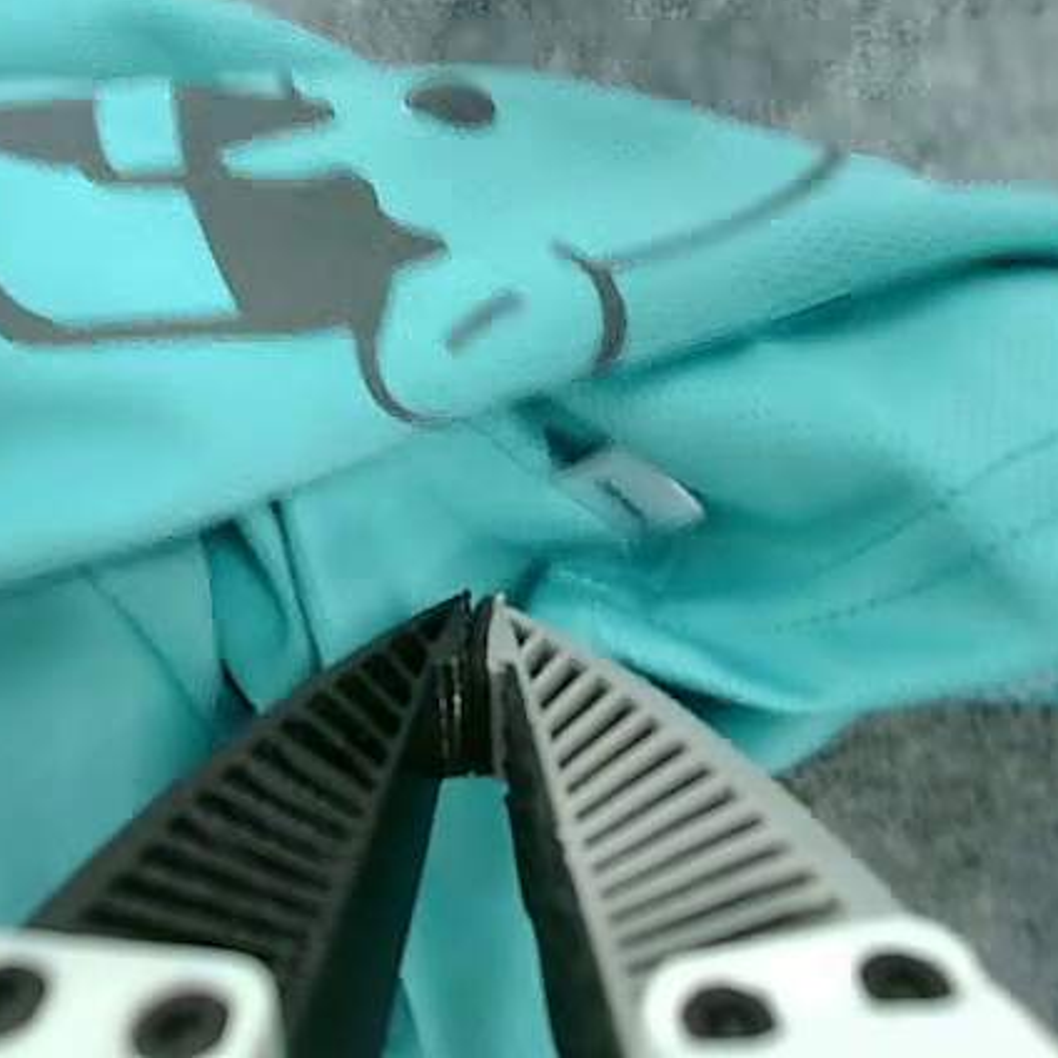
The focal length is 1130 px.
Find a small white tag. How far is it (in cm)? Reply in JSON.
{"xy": [622, 485], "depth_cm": 13.7}
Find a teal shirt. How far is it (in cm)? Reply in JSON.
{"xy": [101, 383], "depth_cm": 12.5}
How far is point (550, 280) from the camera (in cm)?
12.8
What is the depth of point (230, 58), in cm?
16.0
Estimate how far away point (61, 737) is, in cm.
13.6
